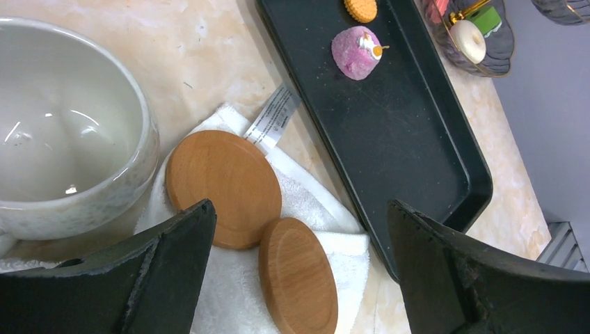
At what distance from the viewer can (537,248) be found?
1.608 ft

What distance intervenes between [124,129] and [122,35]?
0.291 feet

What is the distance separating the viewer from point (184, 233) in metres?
0.11

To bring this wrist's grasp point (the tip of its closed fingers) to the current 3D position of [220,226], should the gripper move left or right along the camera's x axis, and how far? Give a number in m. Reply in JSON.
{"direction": "left", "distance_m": 0.051}

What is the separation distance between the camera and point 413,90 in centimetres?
39.6

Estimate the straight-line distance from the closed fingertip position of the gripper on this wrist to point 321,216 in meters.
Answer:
0.12

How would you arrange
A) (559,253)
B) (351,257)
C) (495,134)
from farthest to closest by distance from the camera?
(559,253) > (495,134) > (351,257)

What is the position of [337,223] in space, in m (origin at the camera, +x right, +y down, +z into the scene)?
(0.034, 0.052, 0.278)

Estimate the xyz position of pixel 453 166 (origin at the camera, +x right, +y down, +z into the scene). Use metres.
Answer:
(0.209, -0.001, 0.408)

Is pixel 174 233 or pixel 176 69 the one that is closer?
pixel 174 233

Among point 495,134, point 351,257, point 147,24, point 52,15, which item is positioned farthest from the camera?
point 495,134

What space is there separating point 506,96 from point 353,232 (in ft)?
1.66

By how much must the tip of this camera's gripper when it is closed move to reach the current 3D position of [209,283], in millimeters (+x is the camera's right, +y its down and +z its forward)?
(-48, 42, 9)

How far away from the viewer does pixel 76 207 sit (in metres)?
0.12

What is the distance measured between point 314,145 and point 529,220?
0.44m

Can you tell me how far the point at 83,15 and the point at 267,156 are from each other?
0.17 meters

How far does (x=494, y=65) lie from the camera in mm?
491

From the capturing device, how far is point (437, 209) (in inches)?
14.58

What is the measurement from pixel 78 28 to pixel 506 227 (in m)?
0.56

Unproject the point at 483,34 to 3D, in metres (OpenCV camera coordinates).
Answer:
(0.300, -0.216, 0.484)

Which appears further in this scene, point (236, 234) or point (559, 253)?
point (559, 253)

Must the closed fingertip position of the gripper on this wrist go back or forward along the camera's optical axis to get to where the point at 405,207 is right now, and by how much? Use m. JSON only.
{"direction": "back", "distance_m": 0.020}

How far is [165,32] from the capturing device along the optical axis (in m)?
0.24

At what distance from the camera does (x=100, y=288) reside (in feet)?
0.21

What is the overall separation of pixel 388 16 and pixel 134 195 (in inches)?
15.27

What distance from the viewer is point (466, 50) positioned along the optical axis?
0.43 metres

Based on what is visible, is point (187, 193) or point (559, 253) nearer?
point (187, 193)
